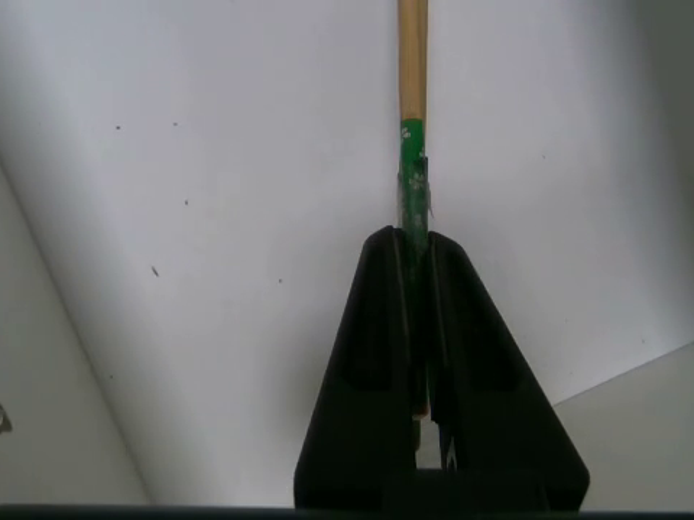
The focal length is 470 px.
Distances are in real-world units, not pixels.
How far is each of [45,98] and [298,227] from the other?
11.4 centimetres

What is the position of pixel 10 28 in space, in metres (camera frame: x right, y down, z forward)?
(-0.134, -0.093, 0.197)

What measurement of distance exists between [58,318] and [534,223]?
0.207 m

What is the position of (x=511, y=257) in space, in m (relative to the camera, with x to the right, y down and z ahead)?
(0.079, -0.001, 0.225)

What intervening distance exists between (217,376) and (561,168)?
185 millimetres

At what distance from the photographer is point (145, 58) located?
0.206 metres

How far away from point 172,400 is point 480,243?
155mm

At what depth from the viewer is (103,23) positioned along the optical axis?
0.203 metres

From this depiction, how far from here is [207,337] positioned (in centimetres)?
21.0

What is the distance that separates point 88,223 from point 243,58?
9.6cm

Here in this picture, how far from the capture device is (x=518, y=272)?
0.739 feet

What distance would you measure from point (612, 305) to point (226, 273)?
18.7 centimetres

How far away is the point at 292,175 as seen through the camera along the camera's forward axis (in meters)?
0.214

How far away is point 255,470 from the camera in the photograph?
0.695 ft

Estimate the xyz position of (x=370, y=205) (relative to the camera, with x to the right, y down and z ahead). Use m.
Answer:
(0.011, -0.025, 0.215)

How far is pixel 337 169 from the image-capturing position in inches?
8.40

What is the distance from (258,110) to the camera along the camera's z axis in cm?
21.1

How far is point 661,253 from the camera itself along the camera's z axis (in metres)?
0.231
